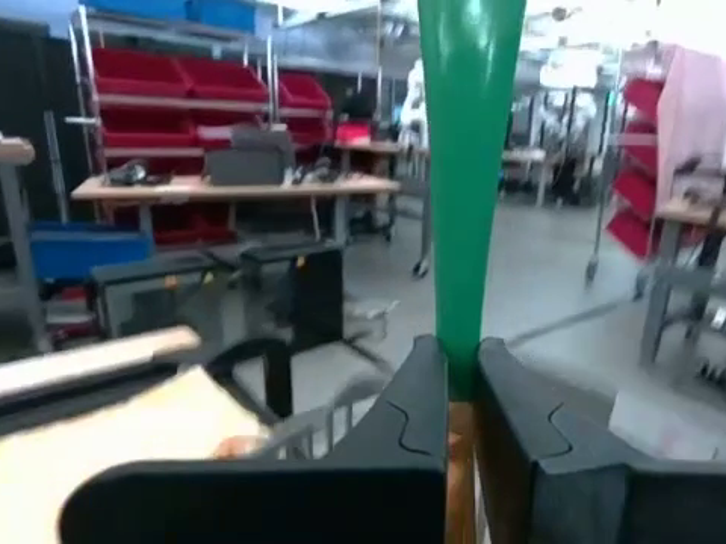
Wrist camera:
Operator: Would you say the spot at column 161, row 263 sits under 100 centimeters away from the camera?
Robot: No.
Operator: How far off is the spot at column 5, row 40 from whoever took this picture (centimeters)? Digits only.
Robot: 308
Operator: how far away is the spot at column 300, row 92 from the camera in this shot
(Unit: centimeters) Digits only.
Robot: 355
Operator: The spot at column 236, row 401 or the spot at column 604, row 91, which one's closer?
Robot: spot at column 236, row 401
Operator: distance the spot at column 161, row 263 and the spot at column 604, row 91
(Unit: centimeters) Digits only.
Robot: 477
Operator: I want to know how far the spot at column 707, row 74 is from the camera. (Unit: centimeters) Digits only.
Robot: 263
Operator: Guess how far the spot at column 303, row 227 is from the lens. (Unit: centimeters) Digits only.
Robot: 316
